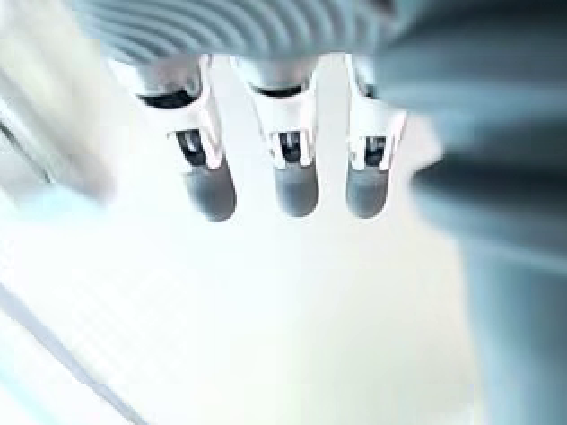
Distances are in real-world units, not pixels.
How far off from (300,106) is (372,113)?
0.022m

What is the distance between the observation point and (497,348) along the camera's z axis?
0.265 feet

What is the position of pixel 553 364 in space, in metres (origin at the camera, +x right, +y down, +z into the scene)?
(0.040, 0.023, 0.077)

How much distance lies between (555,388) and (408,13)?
0.193 ft

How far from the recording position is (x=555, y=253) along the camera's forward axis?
0.064 m

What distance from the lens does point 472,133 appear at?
0.071 meters

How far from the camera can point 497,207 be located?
6.7cm

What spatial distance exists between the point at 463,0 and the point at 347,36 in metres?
0.028

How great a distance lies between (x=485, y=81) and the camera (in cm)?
6.5

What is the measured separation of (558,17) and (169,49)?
0.069 m

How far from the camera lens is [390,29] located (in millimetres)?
79

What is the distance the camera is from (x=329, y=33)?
92 millimetres

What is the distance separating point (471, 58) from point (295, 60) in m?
0.072

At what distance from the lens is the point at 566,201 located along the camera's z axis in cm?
6.3

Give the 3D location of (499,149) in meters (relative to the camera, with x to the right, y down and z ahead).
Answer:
(0.028, -0.008, 0.069)

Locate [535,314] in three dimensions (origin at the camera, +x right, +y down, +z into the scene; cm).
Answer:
(3.5, 1.4, 7.3)

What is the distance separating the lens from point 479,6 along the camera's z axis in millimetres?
66
